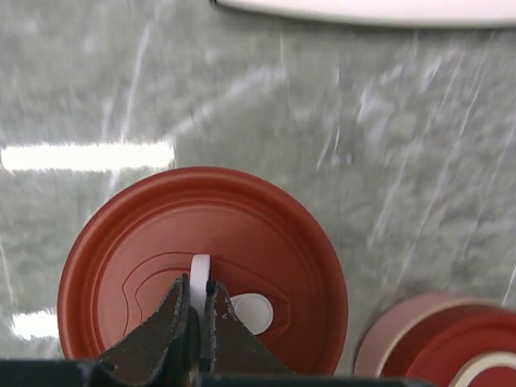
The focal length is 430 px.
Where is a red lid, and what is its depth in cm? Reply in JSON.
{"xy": [268, 248], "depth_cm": 16.5}
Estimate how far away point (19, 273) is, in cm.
26.9
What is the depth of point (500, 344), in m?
0.233
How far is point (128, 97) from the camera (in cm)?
26.5
